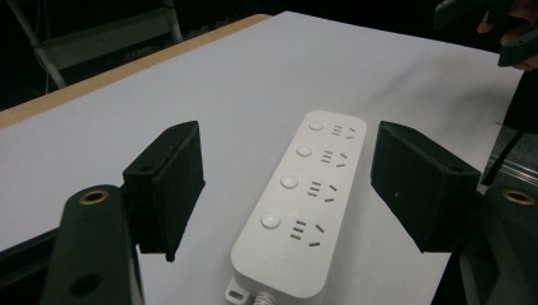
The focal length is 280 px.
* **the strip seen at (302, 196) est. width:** 0.067 m
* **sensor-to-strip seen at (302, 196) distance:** 0.229 m
